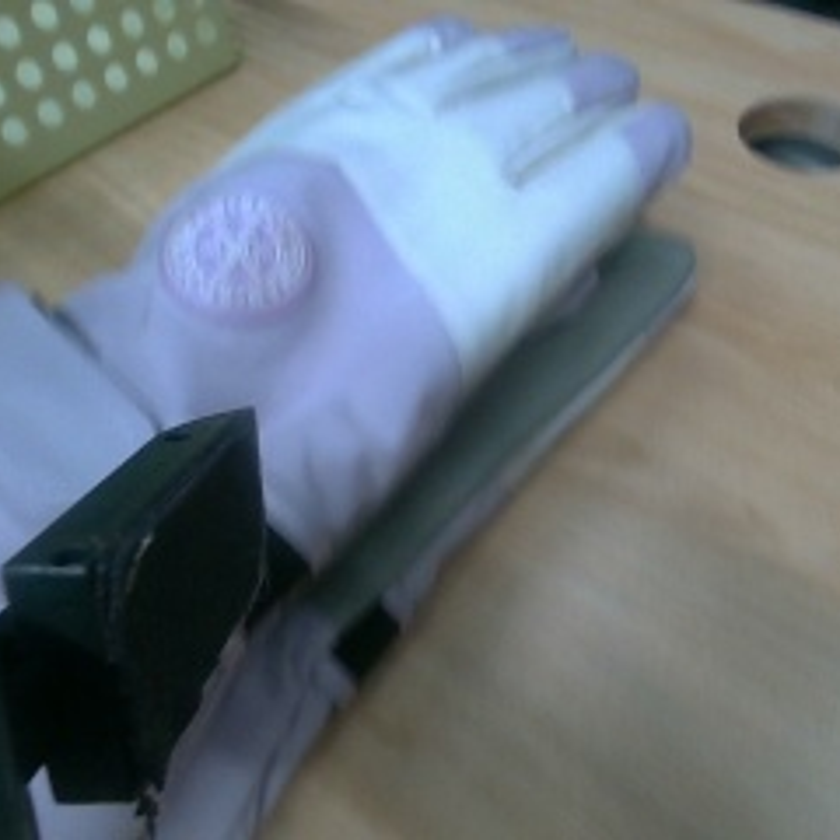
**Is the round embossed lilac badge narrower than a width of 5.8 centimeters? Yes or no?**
Yes

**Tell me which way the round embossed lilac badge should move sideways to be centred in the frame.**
Right

